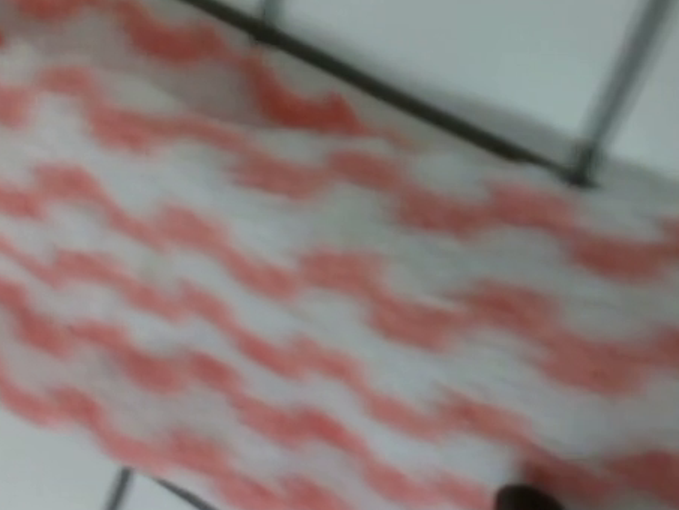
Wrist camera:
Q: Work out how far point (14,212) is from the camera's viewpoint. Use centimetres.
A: 14.3 centimetres
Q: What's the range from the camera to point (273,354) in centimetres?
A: 13.2 centimetres
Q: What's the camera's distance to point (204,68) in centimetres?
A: 13.4 centimetres
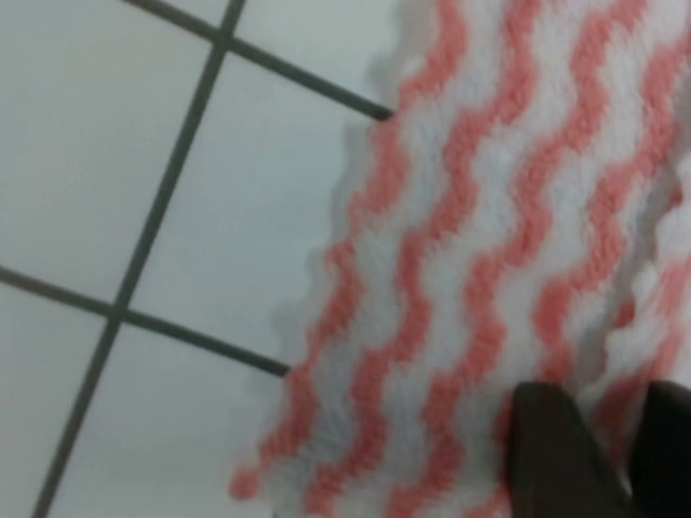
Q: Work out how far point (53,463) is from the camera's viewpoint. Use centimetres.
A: 11.4 centimetres
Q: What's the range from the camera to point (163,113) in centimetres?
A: 10.5 centimetres
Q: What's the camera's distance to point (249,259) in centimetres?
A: 10.8 centimetres
